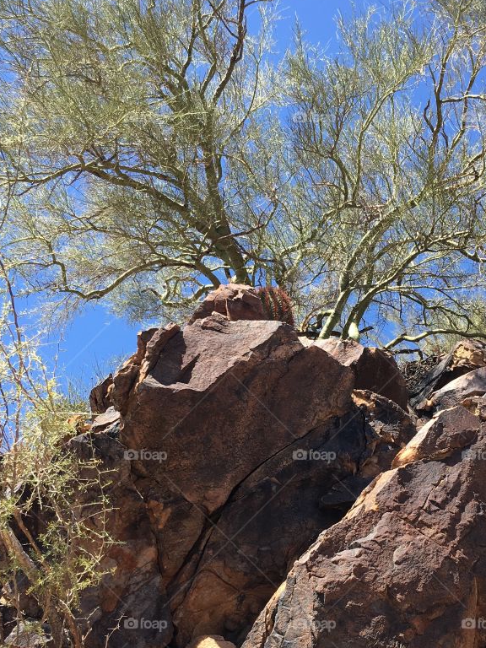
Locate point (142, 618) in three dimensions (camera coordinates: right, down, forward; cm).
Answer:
(-81, 235, 690)

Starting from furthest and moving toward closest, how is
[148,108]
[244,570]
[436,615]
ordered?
[148,108] → [244,570] → [436,615]

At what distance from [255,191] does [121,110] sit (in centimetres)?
265

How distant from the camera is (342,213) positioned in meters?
12.4

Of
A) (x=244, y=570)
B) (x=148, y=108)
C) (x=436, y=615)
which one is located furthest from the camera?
(x=148, y=108)

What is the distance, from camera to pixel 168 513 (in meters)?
7.24

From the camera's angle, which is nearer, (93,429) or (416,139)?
(93,429)

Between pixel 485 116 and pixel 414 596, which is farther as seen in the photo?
pixel 485 116

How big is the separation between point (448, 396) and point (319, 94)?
557 centimetres

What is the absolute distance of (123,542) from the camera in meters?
7.15

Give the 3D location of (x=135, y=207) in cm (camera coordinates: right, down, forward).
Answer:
(-142, -153, 1206)

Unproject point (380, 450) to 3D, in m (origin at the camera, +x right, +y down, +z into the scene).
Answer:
(1.22, 1.12, 7.65)

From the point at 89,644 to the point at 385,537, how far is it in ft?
8.07

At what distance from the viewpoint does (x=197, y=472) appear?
286 inches

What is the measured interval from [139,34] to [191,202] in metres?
2.29

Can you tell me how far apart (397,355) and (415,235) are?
219 cm

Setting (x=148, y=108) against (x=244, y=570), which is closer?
(x=244, y=570)

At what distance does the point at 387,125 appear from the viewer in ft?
41.4

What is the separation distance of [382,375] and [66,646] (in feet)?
12.9

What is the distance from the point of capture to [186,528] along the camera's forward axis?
7222 mm

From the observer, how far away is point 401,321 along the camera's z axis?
44.7ft

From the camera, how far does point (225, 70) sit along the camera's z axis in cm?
1356

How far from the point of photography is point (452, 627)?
5776 mm
